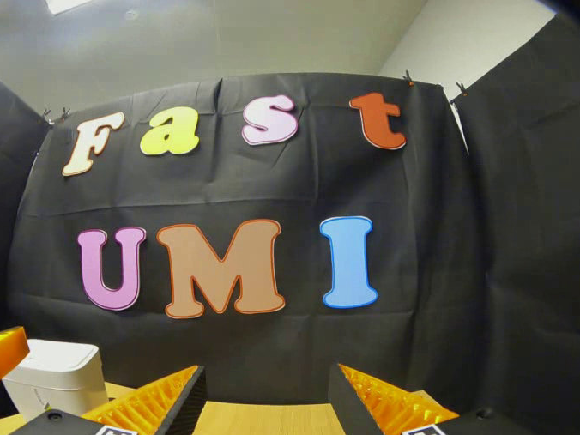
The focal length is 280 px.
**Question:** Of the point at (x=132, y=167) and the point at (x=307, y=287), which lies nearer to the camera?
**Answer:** the point at (x=307, y=287)

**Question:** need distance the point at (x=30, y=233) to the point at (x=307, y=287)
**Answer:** 1034 millimeters

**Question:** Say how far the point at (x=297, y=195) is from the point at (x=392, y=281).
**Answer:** 381 millimeters

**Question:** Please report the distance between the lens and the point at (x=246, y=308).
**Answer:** 700 millimeters

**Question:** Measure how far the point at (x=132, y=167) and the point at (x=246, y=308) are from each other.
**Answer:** 663 millimeters

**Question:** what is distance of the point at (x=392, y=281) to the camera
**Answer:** 729 millimeters

